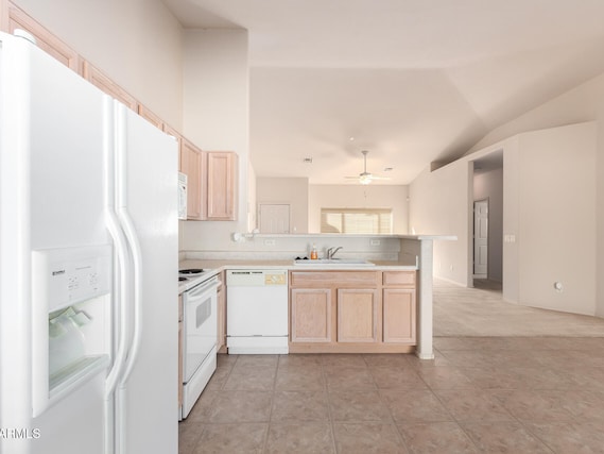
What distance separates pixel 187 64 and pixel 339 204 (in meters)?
7.44

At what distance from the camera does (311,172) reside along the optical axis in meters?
9.44

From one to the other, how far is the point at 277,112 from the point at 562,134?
4799 millimetres

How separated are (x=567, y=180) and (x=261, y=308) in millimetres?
5004

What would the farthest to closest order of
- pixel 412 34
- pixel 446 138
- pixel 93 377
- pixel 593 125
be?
1. pixel 446 138
2. pixel 593 125
3. pixel 412 34
4. pixel 93 377

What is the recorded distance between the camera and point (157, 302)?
4.02 ft

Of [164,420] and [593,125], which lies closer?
[164,420]

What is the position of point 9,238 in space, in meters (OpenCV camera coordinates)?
(-0.64, 0.03, 0.67)

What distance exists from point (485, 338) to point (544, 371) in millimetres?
827

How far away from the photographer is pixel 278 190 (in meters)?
10.0

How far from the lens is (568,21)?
345 centimetres

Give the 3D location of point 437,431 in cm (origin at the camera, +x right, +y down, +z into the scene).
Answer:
(87, 131, 196)

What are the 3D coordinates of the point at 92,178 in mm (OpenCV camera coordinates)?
(-606, -142, 894)

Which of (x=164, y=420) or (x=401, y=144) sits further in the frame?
(x=401, y=144)

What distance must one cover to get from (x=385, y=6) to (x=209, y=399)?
13.3 feet

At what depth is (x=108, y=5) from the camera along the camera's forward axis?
2.25 m

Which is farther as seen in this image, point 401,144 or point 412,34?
point 401,144

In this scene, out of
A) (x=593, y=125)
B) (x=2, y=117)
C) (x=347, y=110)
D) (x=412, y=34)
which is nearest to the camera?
(x=2, y=117)

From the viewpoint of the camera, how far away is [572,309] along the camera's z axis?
4622mm

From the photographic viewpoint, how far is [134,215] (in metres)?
1.06

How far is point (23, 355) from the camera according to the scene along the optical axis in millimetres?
681

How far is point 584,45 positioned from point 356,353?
15.6ft

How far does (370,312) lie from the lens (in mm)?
3087
